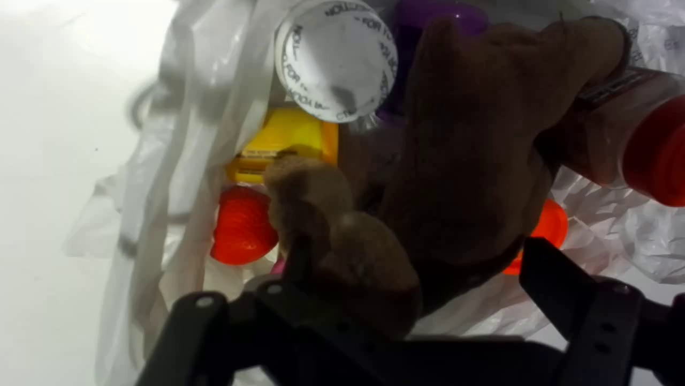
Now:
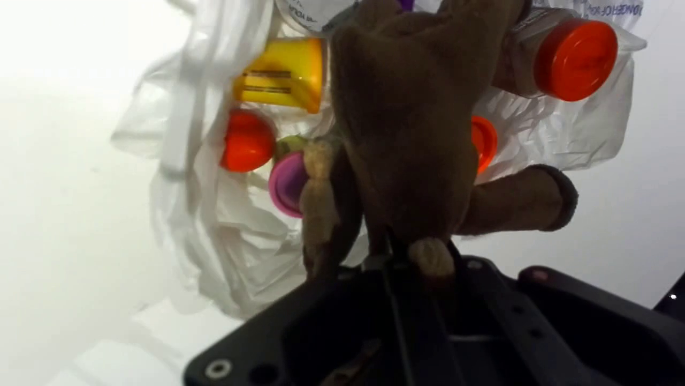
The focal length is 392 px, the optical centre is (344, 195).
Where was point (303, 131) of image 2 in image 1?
hidden
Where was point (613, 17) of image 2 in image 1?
out of view
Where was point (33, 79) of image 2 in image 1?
out of view
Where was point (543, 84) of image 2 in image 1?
[639, 181]
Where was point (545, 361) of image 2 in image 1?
on the gripper
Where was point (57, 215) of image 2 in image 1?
[31, 301]
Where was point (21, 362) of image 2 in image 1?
out of view
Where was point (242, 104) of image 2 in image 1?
[239, 181]
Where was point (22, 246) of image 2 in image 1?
out of view
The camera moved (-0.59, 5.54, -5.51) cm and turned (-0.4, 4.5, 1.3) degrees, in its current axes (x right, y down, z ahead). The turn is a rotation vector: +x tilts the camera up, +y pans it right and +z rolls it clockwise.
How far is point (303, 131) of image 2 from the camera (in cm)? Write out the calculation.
In image 1: hidden, so can't triangulate
Estimated depth ≈ 29.5 cm
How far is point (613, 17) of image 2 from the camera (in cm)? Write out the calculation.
In image 1: out of view, so can't triangulate
Estimated depth ≈ 25.9 cm
